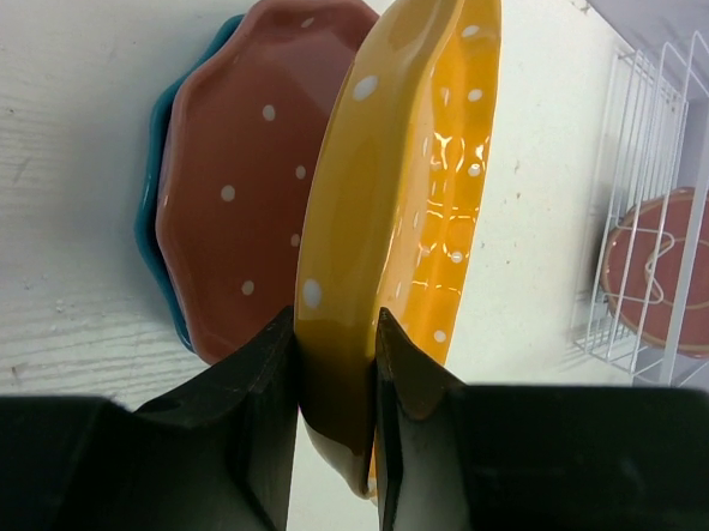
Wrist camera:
What's the camera's distance to the spot at 517,6?
a: 8.8 cm
b: 37.7 cm
c: 18.2 cm
Answer:
b
What's the camera's distance to the spot at 78,348?
a: 19.3 cm
b: 9.7 cm
c: 4.8 cm
d: 38.5 cm
Answer:
a
What's the camera's distance to the spot at 510,22?
a: 37.5 cm
b: 167.4 cm
c: 79.2 cm
Answer:
a
What's the camera's distance to the spot at 401,17?
a: 2.8 cm
b: 12.3 cm
c: 1.3 cm
d: 5.8 cm
Answer:
b
What's the camera's distance to the spot at 77,367?
a: 11.4 cm
b: 19.4 cm
Answer:
b
What's the camera's distance to the spot at 181,25?
a: 9.8 cm
b: 4.9 cm
c: 19.9 cm
Answer:
c
Give the depth of the spot at 376,66 relative to the camera.
a: 6.1 cm
b: 11.7 cm
Answer:
b
How far from the spot at 77,367 is the spot at 517,6?
a: 18.8 cm
b: 8.9 cm
c: 39.9 cm
Answer:
c
